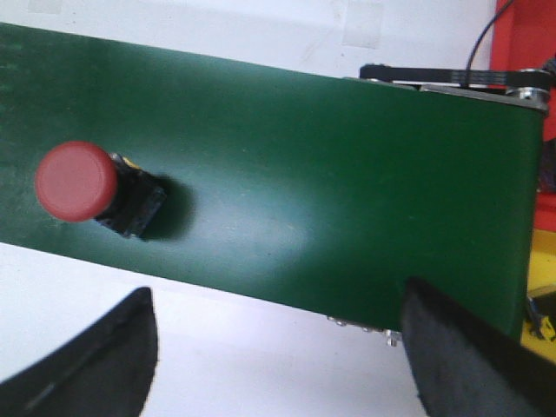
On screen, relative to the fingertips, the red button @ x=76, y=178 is higher.
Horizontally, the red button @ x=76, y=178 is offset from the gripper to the left.
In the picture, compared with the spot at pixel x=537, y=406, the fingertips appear higher.
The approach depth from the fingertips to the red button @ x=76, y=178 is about 3.6in.
